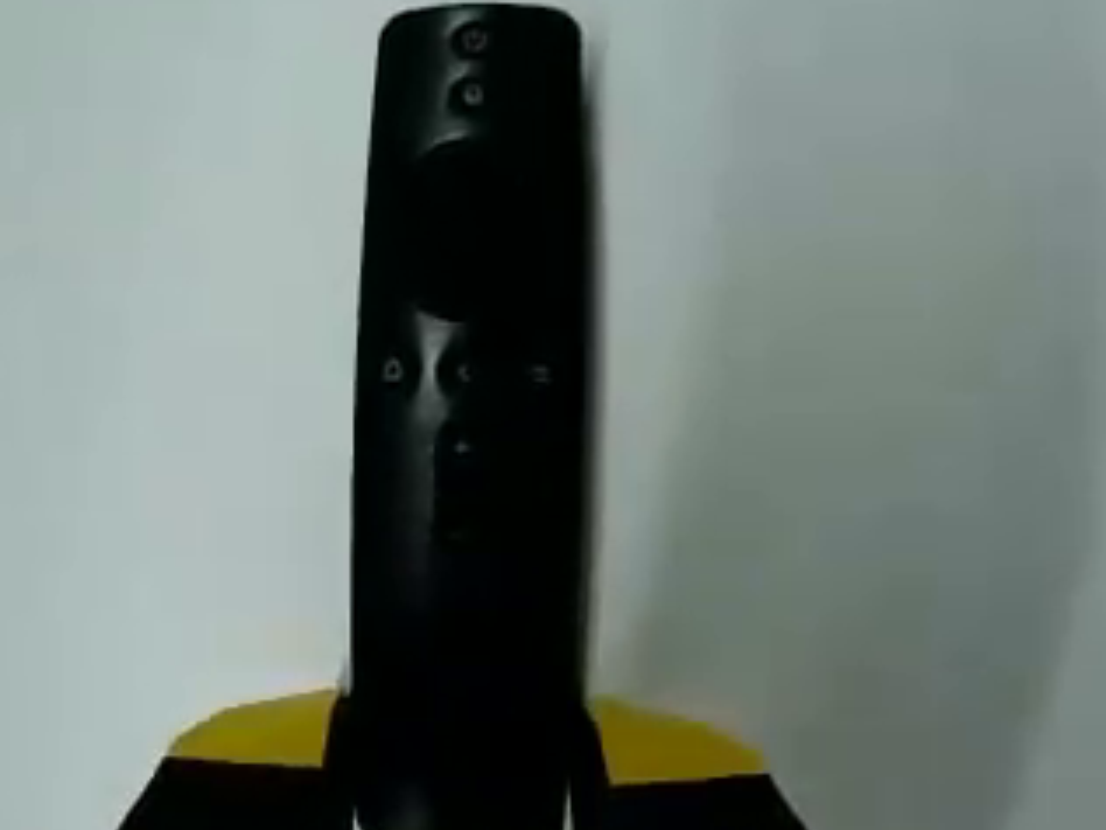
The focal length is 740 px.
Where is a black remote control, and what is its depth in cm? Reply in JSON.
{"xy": [460, 730], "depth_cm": 9.6}
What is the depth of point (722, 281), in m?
0.131
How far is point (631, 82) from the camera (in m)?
0.137
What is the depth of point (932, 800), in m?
0.114
